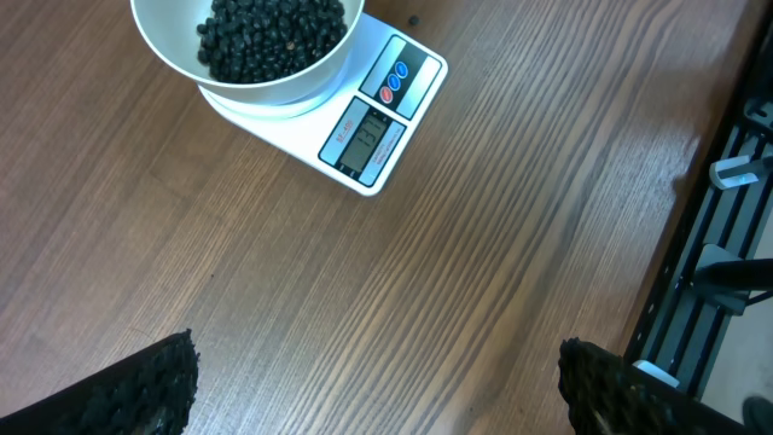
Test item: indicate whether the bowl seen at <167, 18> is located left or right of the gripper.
Left.
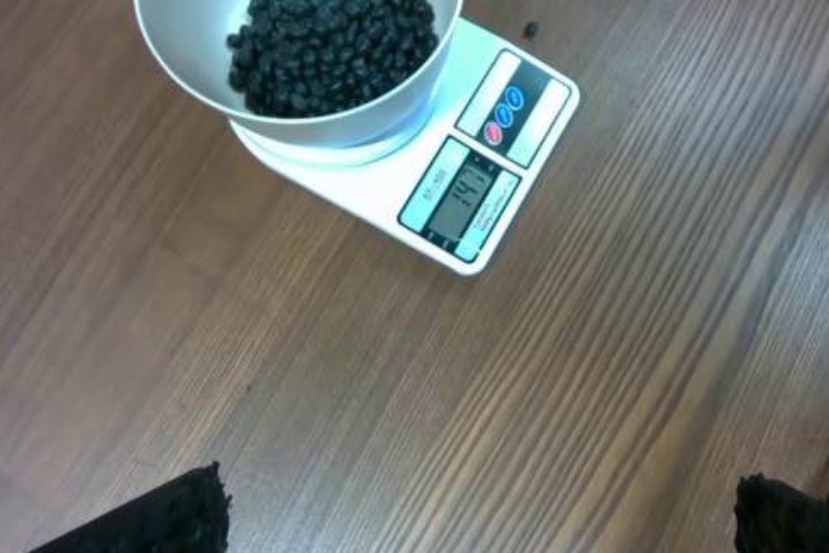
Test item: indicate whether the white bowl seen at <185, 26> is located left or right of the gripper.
Left.
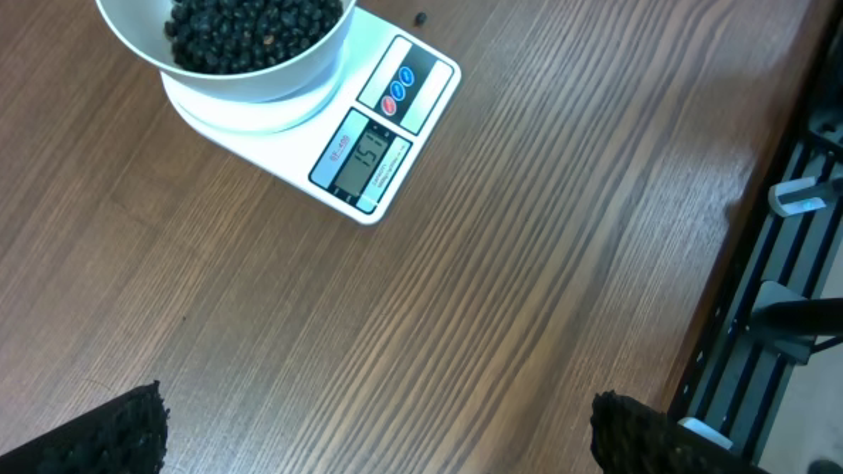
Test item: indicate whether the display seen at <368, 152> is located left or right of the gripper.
Left.
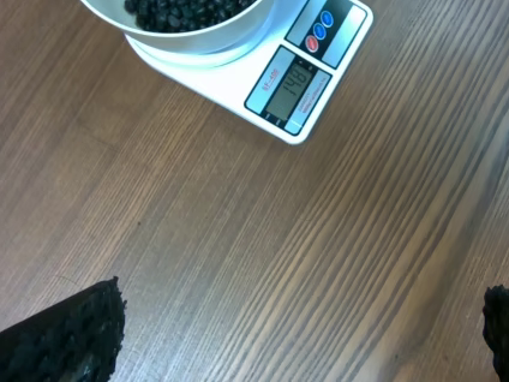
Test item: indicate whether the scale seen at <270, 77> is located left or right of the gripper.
Left.
